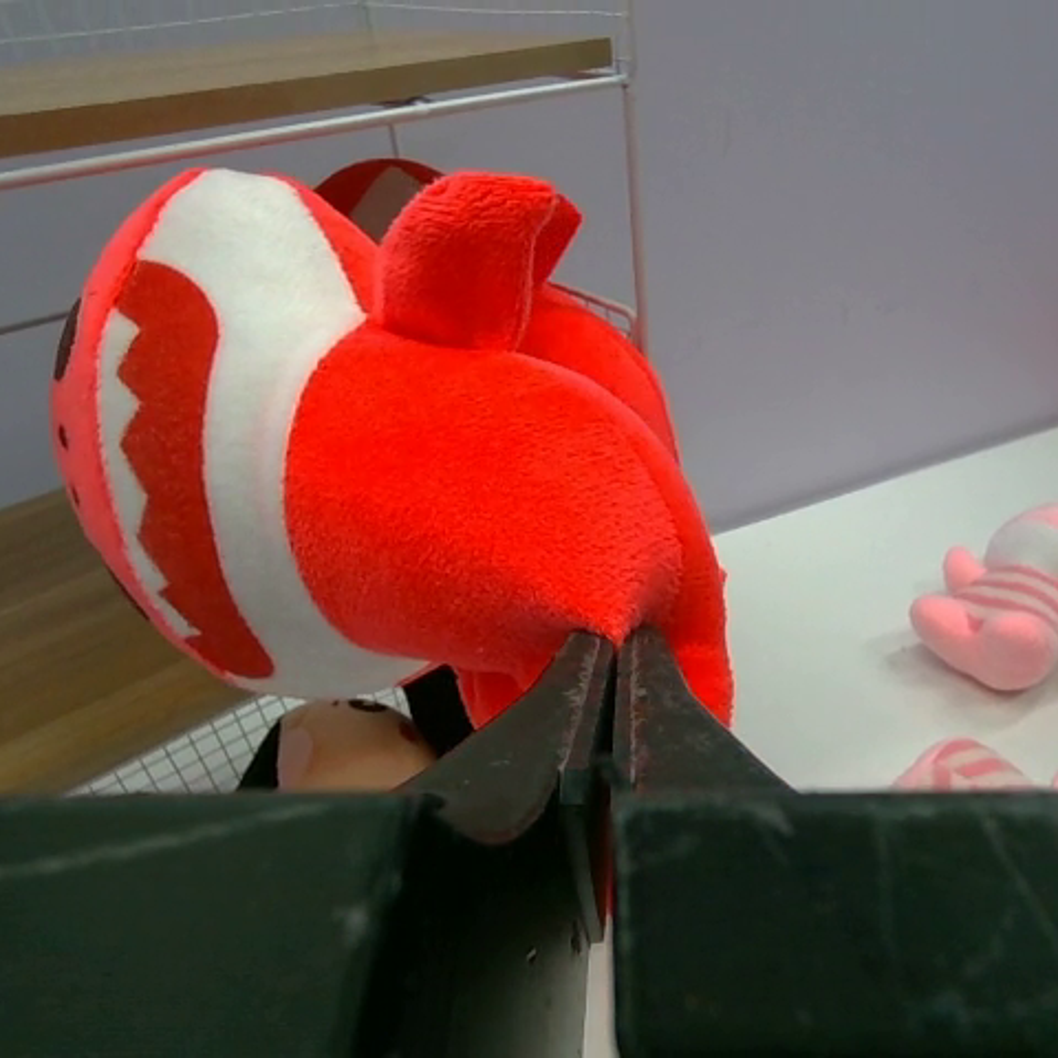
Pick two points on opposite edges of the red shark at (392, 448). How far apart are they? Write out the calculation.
Physical size ~ 9.1 cm
Opposite edges: (388, 687), (396, 222)
Apparent size = sqrt((396 - 388)**2 + (687 - 222)**2) = 465 px
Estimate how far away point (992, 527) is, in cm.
74.5
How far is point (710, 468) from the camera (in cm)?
73.6
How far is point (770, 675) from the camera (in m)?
0.612
